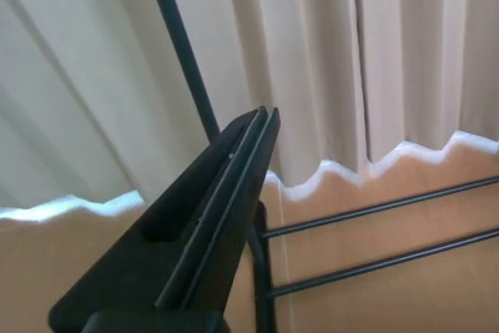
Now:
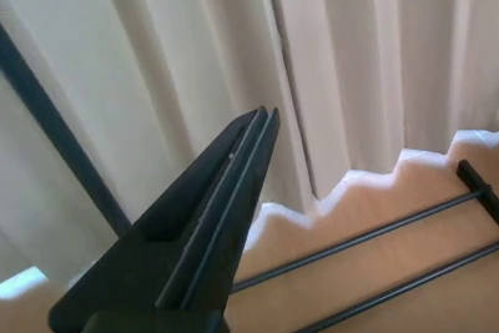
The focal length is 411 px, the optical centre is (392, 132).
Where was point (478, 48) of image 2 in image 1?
out of view
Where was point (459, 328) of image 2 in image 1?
[491, 289]
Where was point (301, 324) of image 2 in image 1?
[348, 266]
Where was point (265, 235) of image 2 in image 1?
[322, 187]
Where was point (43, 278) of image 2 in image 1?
[141, 202]
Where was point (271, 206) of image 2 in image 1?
[329, 164]
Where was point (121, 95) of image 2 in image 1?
[219, 46]
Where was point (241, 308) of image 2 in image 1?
[295, 245]
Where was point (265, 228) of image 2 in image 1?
[322, 182]
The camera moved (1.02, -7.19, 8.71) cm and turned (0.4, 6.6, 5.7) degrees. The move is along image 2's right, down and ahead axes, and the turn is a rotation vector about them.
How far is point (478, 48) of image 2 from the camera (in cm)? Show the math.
In image 1: out of view, so can't triangulate
Depth by eye ≈ 111.4 cm
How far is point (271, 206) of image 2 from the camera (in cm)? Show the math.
In image 1: (329, 164)
Lens distortion: small
Without the rotation = (329, 164) rotated by (-0.4, -6.6, -5.7) degrees = (283, 176)
Disparity in y = 176 − 206 = -30 px
Pixels from centre = 176 − 132 = 44 px
Depth = (focal length × move down − pixels from centre × move ahead) ÷ disparity = (411 × (-7.19) − 44 × 8.71) ÷ (-30) = (-2955.09 − 383.24) ÷ (-30) = -3338.33 ÷ (-30) = 111.3 cm
